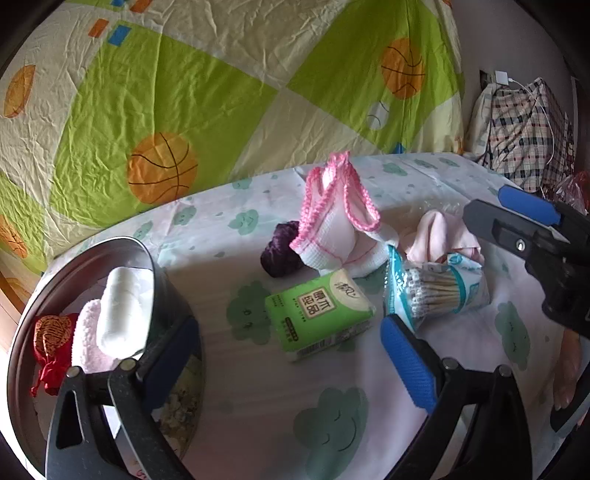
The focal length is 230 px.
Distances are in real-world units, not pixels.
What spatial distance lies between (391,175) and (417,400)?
38.9cm

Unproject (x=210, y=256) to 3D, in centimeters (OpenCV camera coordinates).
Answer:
(-9.4, 0.5, 26.0)

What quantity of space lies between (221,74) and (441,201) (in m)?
0.406

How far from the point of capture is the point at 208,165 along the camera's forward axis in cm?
38.5

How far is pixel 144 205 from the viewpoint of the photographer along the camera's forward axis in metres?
0.387

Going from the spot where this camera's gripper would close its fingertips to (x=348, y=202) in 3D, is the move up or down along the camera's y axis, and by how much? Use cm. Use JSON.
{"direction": "up", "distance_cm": 7.1}

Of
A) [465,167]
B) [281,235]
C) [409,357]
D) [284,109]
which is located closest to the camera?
[409,357]

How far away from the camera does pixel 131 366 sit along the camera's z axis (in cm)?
6.2

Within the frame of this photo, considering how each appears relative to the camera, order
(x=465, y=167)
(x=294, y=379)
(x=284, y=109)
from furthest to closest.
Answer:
(x=465, y=167) → (x=284, y=109) → (x=294, y=379)

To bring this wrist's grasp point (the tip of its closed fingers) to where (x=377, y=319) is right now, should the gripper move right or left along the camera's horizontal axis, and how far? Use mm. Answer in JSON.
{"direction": "right", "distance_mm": 70}

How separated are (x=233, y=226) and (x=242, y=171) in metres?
0.173

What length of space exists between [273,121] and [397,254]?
34.8 cm

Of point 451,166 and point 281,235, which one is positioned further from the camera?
point 451,166

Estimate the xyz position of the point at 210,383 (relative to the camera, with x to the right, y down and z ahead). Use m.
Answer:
(-0.058, 0.098, 0.141)

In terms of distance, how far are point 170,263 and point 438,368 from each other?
0.952 feet

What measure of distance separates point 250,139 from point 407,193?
0.955ft

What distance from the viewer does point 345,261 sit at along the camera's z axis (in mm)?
187

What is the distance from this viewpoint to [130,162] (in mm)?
314

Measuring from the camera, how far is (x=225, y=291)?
0.212m

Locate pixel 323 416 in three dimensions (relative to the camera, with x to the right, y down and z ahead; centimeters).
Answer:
(2.2, 10.4, 11.4)

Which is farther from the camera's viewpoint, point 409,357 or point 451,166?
point 451,166

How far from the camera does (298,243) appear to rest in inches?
6.70

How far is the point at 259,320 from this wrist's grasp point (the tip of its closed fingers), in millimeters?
61

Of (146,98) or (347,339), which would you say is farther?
(146,98)

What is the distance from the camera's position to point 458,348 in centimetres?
12.5

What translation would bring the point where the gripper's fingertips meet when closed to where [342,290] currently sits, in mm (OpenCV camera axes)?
(39, -8, 26)

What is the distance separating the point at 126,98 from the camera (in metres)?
0.237
